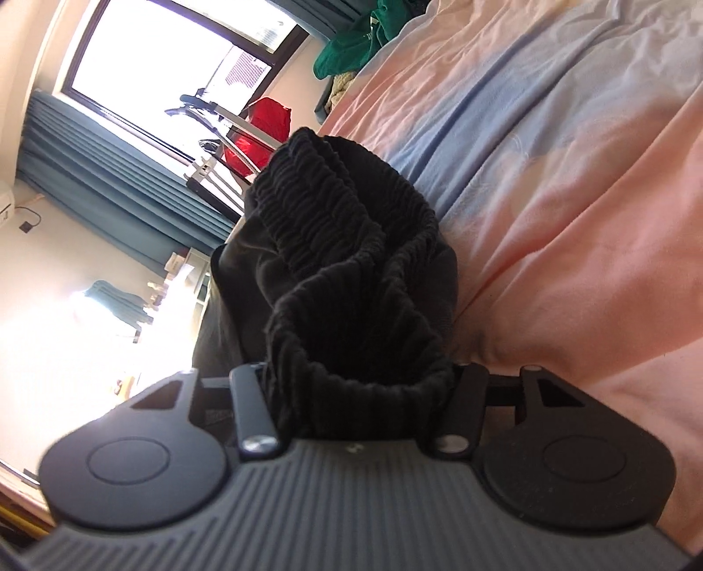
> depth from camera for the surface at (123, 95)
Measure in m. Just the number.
1.539
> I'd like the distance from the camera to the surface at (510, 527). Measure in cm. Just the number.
3.4
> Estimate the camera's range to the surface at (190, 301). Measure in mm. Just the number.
1704
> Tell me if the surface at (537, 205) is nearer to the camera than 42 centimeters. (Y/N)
Y.
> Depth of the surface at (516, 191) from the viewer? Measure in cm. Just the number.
18.9
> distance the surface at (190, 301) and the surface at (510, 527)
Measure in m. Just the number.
1.943
